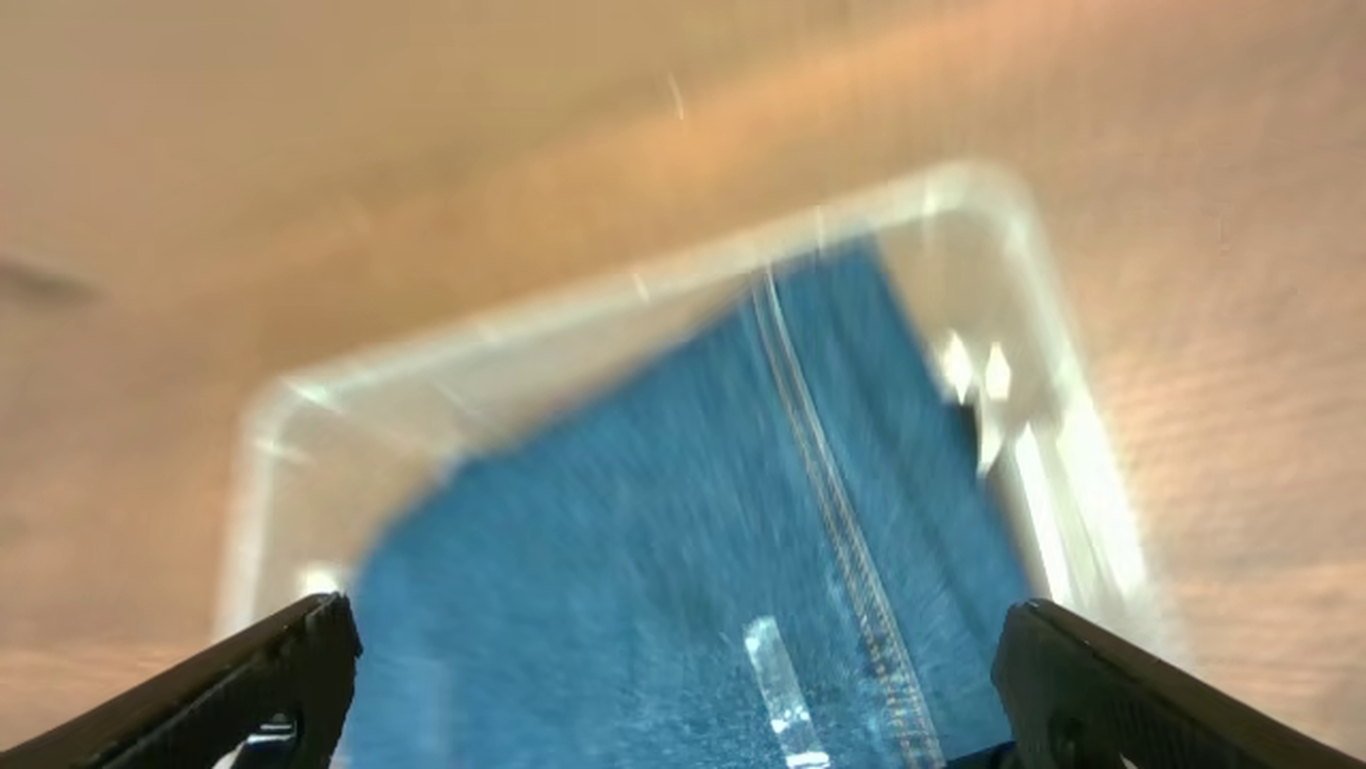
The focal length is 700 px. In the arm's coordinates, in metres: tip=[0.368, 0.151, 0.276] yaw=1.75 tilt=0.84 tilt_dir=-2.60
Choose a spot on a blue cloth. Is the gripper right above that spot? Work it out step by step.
Blue cloth: pixel (752, 490)
Where the gripper would land: (847, 633)
Error right in the image ~ -0.032 m
Error up in the image ~ 0.050 m
Image right, in the arm's axes = (cos(yaw), sin(yaw)) = (cos(1.75), sin(1.75)) = (-0.178, 0.984)
Image up, in the arm's axes = (-sin(yaw), cos(yaw)) = (-0.984, -0.178)
Move = error right * image right + error up * image up = -0.032 * (-0.178, 0.984) + 0.050 * (-0.984, -0.178) = (-0.044, -0.040) m
Goal = tip + move = (0.368, 0.151) + (-0.044, -0.040) = (0.324, 0.111) m
Distance to move = sqrt((-0.044)**2 + (-0.040)**2) = 0.059 m
Lined up (within 0.02 m)? 0.059 >= 0.02, so no
